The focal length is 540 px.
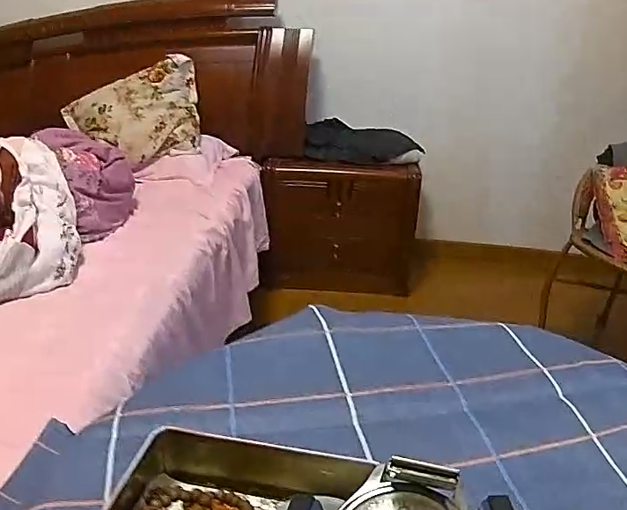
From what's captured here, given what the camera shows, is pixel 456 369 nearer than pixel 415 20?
Yes

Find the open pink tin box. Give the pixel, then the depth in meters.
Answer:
(180, 461), 0.327 meters

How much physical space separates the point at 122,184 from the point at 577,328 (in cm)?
153.0

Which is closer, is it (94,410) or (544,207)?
(94,410)

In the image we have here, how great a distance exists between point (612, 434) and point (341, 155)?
162.5 cm

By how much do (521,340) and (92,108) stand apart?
1.701 metres

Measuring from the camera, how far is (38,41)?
1.909 m

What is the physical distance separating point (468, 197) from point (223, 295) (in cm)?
133.3

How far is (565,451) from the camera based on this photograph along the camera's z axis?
0.359 m

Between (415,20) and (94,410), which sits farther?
(415,20)

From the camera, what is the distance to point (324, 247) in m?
1.895

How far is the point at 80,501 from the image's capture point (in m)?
0.302

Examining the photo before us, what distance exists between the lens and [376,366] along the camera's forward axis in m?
0.455

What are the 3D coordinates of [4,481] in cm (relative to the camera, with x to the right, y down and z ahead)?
(-35.7, 22.6, 49.9)

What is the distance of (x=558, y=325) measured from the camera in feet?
5.746

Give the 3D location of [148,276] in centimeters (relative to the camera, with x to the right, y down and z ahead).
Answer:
(-31.8, 3.1, 101.4)

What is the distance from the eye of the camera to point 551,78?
2018mm

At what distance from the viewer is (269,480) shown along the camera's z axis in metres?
0.317
